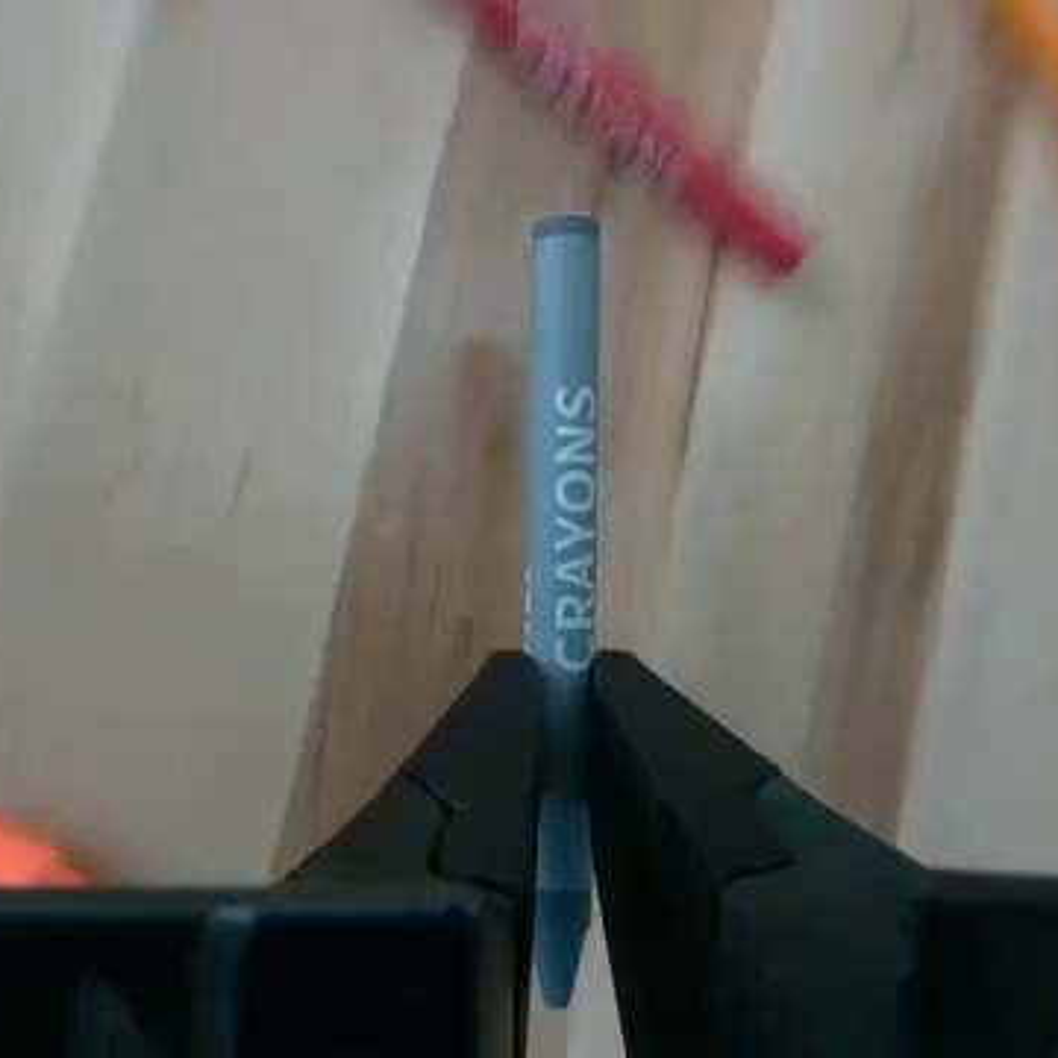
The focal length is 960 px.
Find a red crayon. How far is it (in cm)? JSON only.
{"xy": [586, 83], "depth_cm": 13.4}
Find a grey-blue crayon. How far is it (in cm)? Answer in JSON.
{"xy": [562, 395], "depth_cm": 9.5}
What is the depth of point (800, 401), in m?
0.14
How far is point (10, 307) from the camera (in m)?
0.12
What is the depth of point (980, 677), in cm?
14.3
